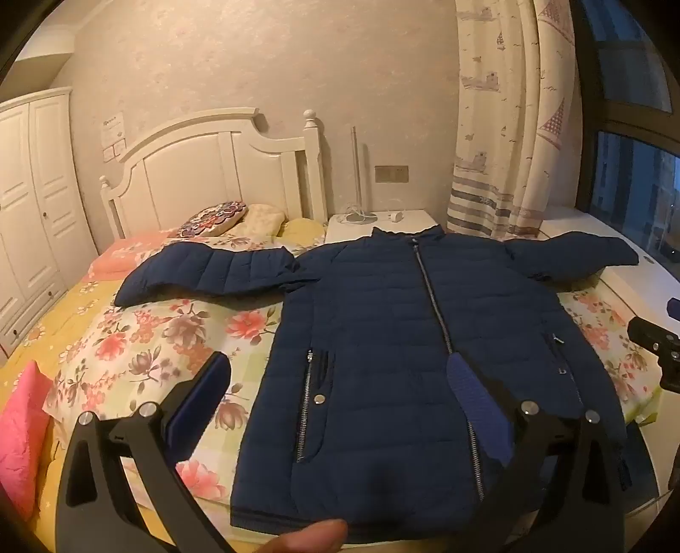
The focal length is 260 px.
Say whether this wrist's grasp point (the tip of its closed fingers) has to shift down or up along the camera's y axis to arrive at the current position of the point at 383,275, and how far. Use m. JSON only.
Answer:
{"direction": "up", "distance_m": 0.046}

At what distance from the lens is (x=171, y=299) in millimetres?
444

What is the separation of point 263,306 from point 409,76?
1.266m

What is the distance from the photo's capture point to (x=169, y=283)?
434 millimetres

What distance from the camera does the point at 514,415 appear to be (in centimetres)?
6.0

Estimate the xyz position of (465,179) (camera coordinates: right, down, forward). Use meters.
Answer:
(0.542, -0.435, 0.975)

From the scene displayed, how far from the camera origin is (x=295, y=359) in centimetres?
36.1

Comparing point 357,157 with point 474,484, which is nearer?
point 474,484

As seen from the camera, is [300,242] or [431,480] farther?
[300,242]

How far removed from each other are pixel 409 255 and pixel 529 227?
0.438m

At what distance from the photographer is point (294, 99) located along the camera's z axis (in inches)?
42.12

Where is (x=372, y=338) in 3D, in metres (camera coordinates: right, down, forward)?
(0.050, 0.086, 0.381)

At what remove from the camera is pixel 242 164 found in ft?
3.965

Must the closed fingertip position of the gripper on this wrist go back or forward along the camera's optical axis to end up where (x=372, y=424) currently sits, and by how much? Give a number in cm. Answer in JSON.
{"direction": "forward", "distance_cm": 13.3}

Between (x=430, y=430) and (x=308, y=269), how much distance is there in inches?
16.33

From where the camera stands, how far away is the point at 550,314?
0.362m

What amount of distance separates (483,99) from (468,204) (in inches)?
19.02

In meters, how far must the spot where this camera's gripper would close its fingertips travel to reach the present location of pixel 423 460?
0.194

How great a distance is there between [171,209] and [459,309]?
1611 millimetres

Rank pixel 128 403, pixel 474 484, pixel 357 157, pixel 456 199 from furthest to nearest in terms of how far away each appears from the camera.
pixel 357 157 > pixel 456 199 > pixel 128 403 > pixel 474 484

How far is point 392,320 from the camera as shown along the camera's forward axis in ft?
1.347

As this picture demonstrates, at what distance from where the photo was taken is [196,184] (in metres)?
1.257

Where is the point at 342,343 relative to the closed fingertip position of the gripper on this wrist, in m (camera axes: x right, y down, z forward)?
(0.005, 0.058, 0.250)

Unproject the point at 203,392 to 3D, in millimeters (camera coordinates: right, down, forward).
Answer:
(-51, 42, 83)

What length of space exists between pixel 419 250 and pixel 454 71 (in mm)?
1127

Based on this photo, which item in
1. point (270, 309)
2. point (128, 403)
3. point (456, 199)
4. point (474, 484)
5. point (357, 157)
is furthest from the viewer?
point (357, 157)

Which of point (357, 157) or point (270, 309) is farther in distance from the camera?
point (357, 157)
